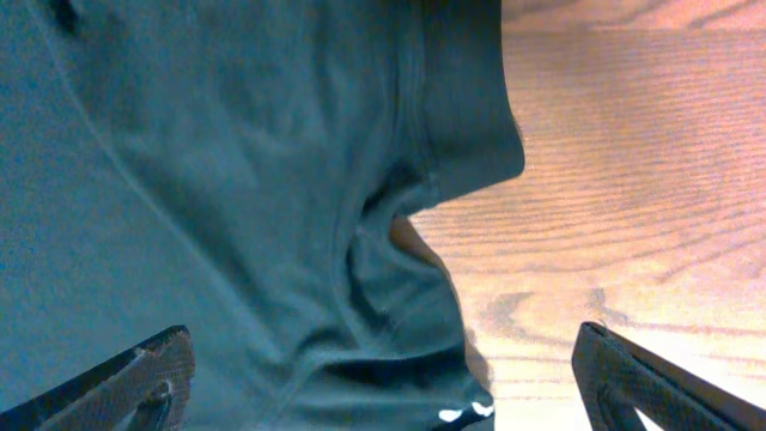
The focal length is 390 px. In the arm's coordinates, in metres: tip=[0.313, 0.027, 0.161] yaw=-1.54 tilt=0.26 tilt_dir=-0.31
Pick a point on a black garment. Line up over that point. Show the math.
Black garment: at (230, 131)
Going straight down, the gripper lands at: (358, 218)
Gap right in the picture ≈ -0.080 m
Gap up in the picture ≈ 0.058 m
Picture right, in the arm's axes = (cos(yaw), sin(yaw)) = (cos(-1.54), sin(-1.54)) = (0.031, -1.000)
Picture up, in the arm's axes = (-sin(yaw), cos(yaw)) = (1.000, 0.031)
Move = gap right × picture right + gap up × picture up = -0.080 × (0.031, -1.000) + 0.058 × (1.000, 0.031) = (0.056, 0.082) m
Target = tip + move = (0.313, 0.027) + (0.056, 0.082) = (0.369, 0.109) m
Length of the move = √(0.056² + 0.082²) = 0.099 m
Lined up to begin with (within 0.02 m)? 0.099 ≥ 0.02, so no
